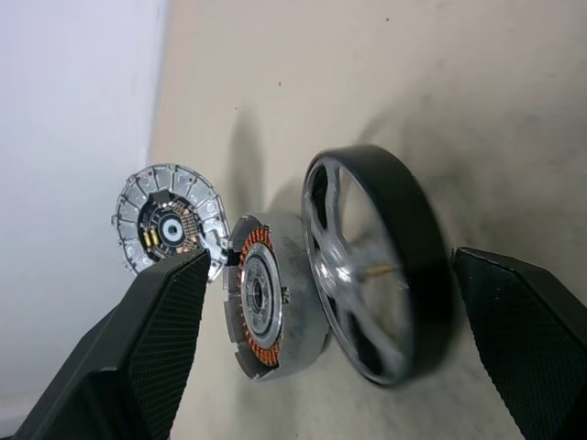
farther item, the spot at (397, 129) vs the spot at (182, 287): The spot at (397, 129).
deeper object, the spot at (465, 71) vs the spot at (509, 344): The spot at (465, 71).
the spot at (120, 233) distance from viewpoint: 25.2 centimeters.
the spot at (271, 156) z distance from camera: 23.4 centimeters.
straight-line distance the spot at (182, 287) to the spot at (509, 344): 7.1 centimeters.
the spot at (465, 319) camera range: 10.5 centimeters.
